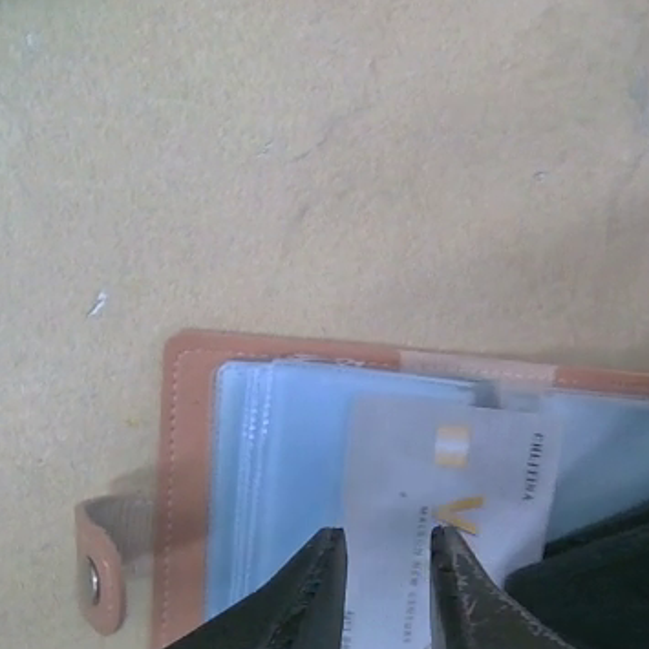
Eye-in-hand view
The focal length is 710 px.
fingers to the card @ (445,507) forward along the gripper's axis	1 in.
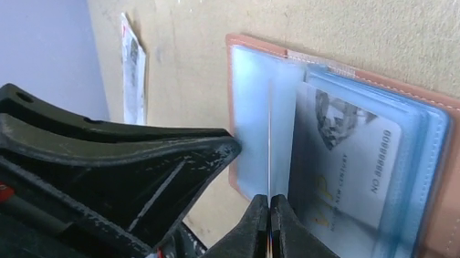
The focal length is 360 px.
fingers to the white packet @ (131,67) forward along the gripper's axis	10 in.
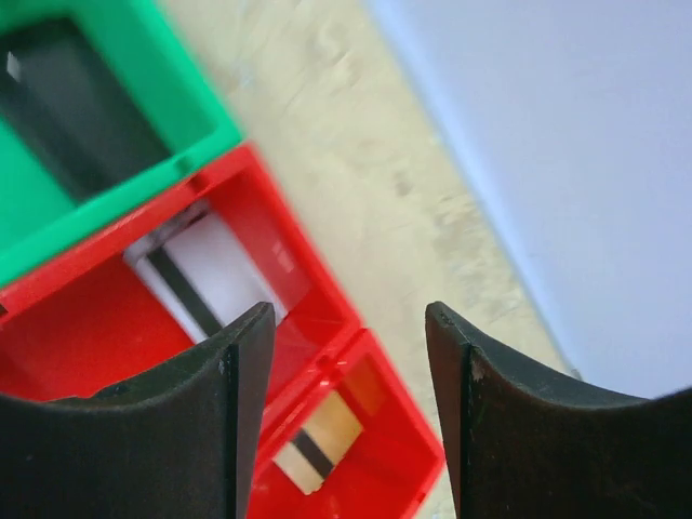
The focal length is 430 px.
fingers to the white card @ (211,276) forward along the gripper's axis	3 in.
